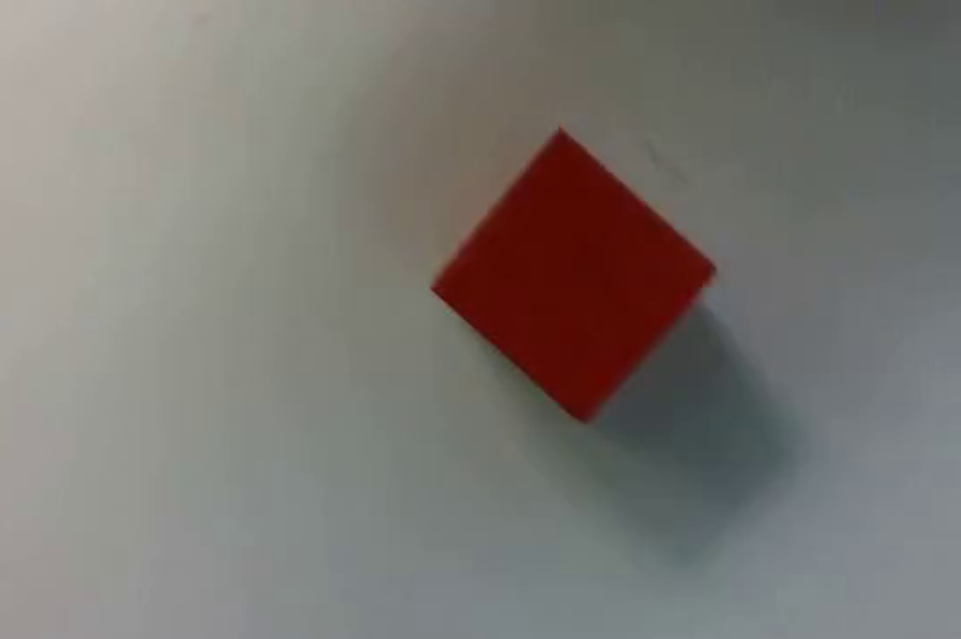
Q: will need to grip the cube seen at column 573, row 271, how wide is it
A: 5.1 cm
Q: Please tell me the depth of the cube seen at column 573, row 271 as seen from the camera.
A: 25.9 cm
